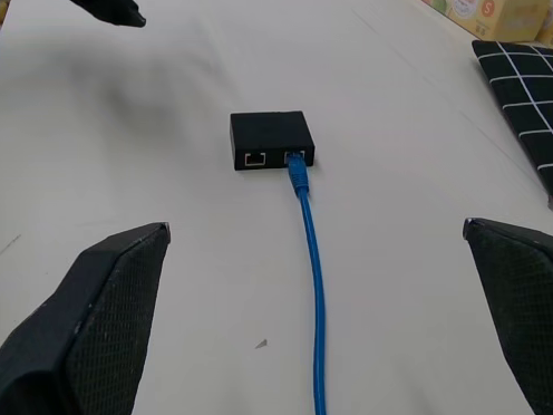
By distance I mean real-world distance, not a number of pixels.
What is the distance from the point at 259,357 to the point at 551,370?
0.497ft

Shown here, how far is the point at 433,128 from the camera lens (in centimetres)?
35.3

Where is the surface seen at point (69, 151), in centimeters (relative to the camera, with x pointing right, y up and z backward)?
(-14.3, 3.9, -30.0)

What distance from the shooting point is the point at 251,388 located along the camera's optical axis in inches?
7.75

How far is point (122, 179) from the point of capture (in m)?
0.285

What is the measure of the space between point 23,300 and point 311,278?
14.7 centimetres

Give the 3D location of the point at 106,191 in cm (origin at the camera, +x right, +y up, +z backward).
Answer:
(-10.7, 1.0, -27.6)

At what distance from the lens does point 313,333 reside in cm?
21.8

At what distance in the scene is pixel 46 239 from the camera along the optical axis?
246 mm

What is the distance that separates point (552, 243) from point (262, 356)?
6.10 inches

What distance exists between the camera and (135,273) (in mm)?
80

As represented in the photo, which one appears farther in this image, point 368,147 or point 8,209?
point 368,147

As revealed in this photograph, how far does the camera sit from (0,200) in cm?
26.4

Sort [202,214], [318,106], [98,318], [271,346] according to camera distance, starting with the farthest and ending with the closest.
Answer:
[318,106]
[202,214]
[271,346]
[98,318]

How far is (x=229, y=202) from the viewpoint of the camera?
278mm

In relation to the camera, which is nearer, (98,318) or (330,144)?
(98,318)

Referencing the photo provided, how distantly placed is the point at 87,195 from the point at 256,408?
166 millimetres

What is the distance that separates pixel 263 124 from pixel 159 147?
7.5cm

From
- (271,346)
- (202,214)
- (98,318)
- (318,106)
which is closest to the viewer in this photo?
(98,318)

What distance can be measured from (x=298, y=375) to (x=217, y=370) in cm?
3.7

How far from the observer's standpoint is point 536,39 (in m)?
0.487

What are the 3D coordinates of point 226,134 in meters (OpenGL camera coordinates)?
(-0.037, 0.054, -0.326)

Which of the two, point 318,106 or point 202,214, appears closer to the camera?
point 202,214
